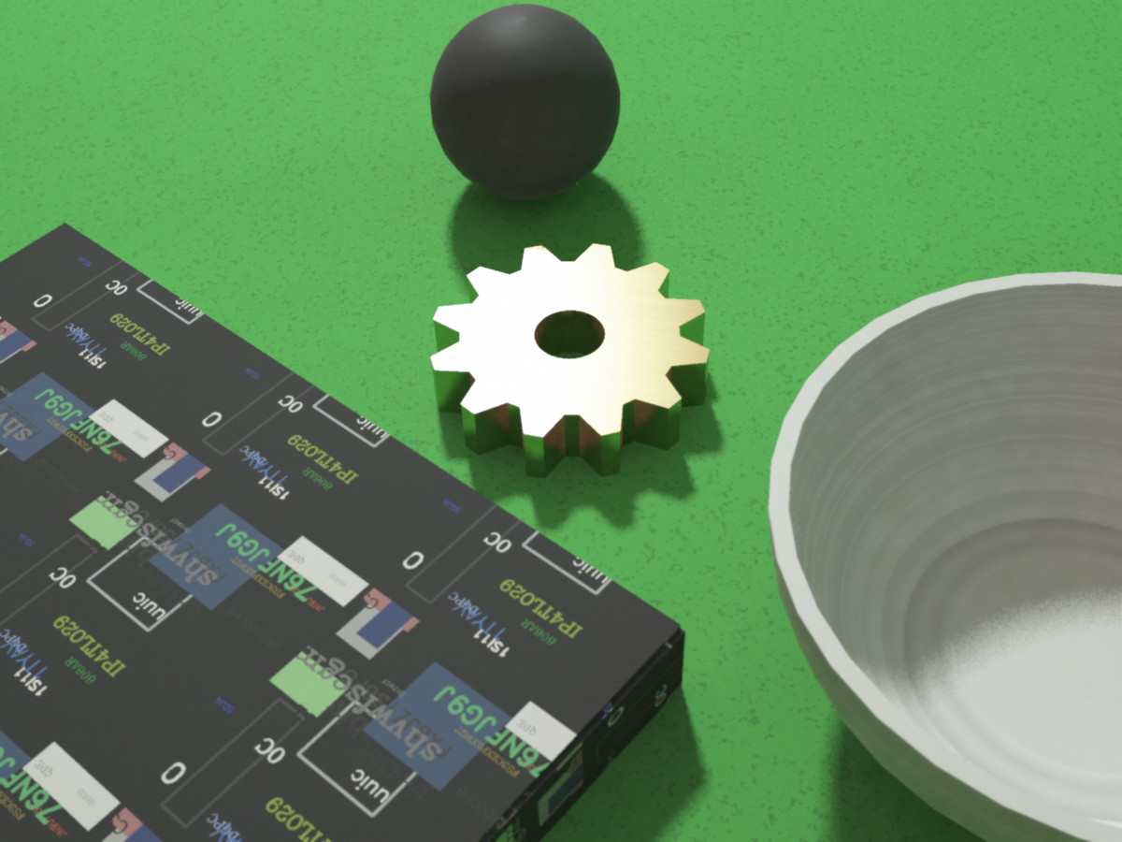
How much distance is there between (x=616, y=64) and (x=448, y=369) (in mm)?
128

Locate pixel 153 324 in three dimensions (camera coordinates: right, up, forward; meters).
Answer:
(-0.080, 0.019, 0.290)

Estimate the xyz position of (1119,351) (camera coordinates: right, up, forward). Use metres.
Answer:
(0.100, 0.012, 0.262)

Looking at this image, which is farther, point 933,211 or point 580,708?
point 933,211

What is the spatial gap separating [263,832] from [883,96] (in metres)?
0.240

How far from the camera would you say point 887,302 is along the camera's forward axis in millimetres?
314

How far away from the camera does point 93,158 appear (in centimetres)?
35.6

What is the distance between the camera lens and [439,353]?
0.949 ft

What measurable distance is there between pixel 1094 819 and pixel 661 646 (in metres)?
0.071

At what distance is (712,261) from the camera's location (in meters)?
0.324

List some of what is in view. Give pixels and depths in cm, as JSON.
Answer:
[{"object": "gear", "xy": [570, 395], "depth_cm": 28.1}]

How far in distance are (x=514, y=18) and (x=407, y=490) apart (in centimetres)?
11.5

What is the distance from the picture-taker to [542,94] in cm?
30.9

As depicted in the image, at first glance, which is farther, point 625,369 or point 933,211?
point 933,211

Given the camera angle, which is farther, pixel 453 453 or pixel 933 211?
pixel 933 211

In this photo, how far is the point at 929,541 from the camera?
0.262 m

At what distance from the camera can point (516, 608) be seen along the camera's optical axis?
241 mm

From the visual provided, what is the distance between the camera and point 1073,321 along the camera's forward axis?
26.0 cm
